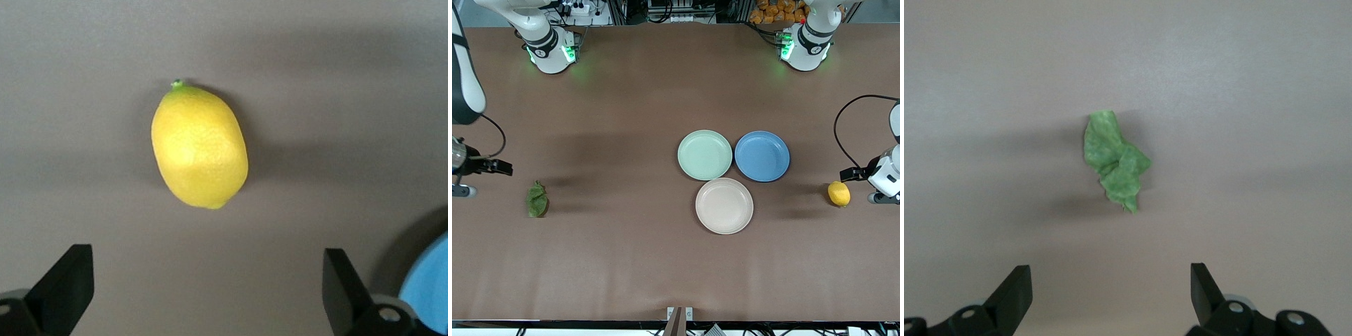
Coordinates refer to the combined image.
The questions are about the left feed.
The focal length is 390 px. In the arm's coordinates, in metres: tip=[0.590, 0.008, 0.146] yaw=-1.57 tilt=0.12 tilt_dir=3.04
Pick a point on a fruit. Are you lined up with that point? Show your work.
Fruit: pixel (199, 144)
Spot straight below the gripper: (219, 185)
Offset right in the picture ≈ -0.012 m
Offset up in the picture ≈ 0.028 m
Picture right, in the arm's axes = (cos(yaw), sin(yaw)) = (cos(-1.57), sin(-1.57)) = (0.001, -1.000)
Picture up, in the arm's axes = (-sin(yaw), cos(yaw)) = (1.000, 0.001)
Move = offset right * picture right + offset up * picture up = -0.012 * (0.001, -1.000) + 0.028 * (1.000, 0.001) = (0.028, 0.012) m
Goal = tip + move = (0.590, 0.008) + (0.028, 0.012) = (0.618, 0.020) m
Length of the move = sqrt(0.028^2 + 0.012^2) = 0.030 m
Lined up (within 0.02 m)? 0.030 >= 0.02, so no
